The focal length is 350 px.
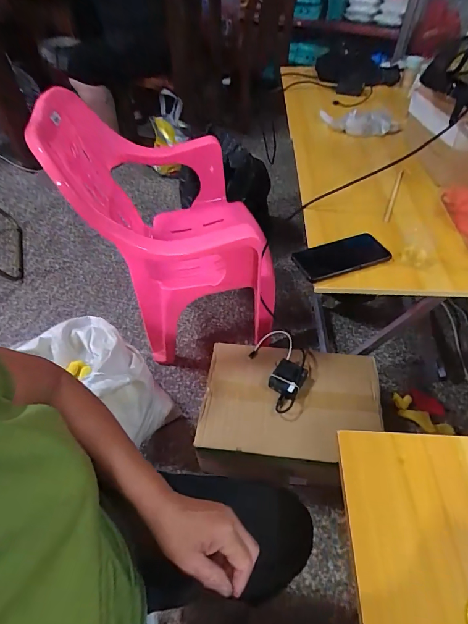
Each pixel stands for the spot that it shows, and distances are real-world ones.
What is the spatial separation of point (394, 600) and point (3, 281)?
4.950 ft

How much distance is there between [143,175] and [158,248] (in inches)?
52.96

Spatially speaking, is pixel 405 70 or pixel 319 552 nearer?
pixel 319 552

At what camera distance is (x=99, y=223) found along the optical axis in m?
0.68

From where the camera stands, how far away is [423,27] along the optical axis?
6.626 feet

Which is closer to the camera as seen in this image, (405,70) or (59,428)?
(59,428)

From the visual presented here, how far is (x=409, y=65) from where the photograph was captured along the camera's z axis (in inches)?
50.26

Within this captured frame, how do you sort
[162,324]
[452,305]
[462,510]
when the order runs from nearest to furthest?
[462,510] < [162,324] < [452,305]

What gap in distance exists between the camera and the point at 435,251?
0.60 metres

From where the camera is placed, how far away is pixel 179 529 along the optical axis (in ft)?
1.19

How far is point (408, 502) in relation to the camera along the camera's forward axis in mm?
411

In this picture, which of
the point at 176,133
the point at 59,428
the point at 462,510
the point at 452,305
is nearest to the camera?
the point at 59,428

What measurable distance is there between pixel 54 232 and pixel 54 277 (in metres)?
0.30

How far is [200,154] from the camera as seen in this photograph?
1.09 m

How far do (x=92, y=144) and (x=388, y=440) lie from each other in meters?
0.93

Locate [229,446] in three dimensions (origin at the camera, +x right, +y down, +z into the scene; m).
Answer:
(-0.009, 0.294, 0.766)

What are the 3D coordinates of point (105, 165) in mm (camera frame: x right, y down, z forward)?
(-341, -387, 932)

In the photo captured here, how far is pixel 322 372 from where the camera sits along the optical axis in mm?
894

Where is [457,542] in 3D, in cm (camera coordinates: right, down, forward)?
(24.5, 25.2, 38.5)

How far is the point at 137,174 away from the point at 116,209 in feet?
3.62

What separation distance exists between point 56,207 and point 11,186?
1.357ft

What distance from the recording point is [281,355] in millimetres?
919

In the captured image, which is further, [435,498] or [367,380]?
[367,380]
